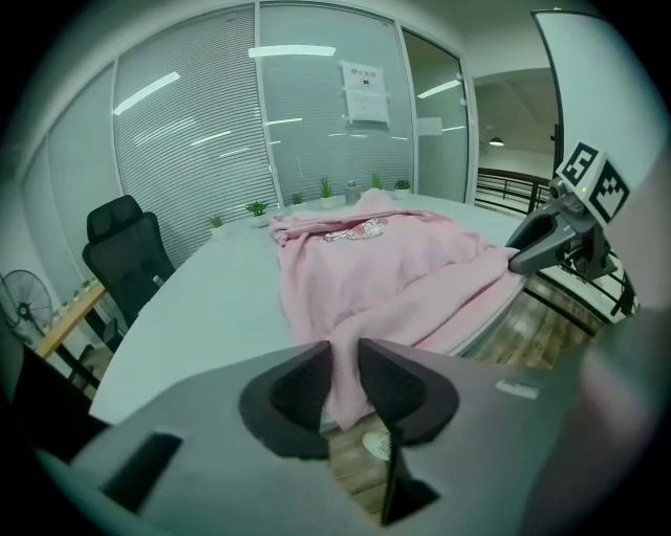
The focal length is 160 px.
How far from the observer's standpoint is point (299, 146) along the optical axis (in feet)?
2.72

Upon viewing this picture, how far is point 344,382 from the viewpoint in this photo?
9.9 cm

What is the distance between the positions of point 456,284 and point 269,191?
105.4 centimetres

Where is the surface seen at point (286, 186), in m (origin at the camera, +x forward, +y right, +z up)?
(0.920, -0.344, 0.496)

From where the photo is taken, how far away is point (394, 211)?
0.39 m

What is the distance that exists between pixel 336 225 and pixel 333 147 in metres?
0.88

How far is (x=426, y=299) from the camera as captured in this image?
0.414 feet

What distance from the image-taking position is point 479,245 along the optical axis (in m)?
0.19

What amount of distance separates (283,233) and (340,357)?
0.947ft

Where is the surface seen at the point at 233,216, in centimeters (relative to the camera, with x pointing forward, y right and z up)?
(87.1, -68.4, 30.8)

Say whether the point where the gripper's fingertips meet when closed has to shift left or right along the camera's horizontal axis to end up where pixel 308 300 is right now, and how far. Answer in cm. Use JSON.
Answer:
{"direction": "left", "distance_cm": 3.8}

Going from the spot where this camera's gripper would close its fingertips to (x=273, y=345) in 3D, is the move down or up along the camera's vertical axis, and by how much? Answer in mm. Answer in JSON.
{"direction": "down", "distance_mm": 22}

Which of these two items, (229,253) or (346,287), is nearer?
(346,287)

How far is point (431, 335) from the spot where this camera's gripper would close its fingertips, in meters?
0.07

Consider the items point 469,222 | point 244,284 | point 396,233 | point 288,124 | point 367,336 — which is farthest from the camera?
point 288,124

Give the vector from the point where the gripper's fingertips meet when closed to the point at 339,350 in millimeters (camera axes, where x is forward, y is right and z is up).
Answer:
(-3, -9, -10)

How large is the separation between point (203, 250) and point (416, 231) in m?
0.60

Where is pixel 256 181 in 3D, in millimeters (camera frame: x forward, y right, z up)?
(835, -516, 507)

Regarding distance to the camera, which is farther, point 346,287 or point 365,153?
point 365,153

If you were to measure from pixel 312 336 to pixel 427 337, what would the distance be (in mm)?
96

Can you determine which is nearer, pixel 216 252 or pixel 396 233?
pixel 396 233

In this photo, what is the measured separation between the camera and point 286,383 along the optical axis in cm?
6.2

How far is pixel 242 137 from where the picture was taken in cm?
68.5

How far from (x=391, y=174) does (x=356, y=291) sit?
126.7 cm

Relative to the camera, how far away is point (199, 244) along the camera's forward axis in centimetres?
85.6

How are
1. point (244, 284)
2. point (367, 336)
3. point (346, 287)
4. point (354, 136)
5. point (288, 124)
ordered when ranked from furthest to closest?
point (354, 136), point (288, 124), point (244, 284), point (346, 287), point (367, 336)

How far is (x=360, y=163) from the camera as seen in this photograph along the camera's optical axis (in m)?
1.00
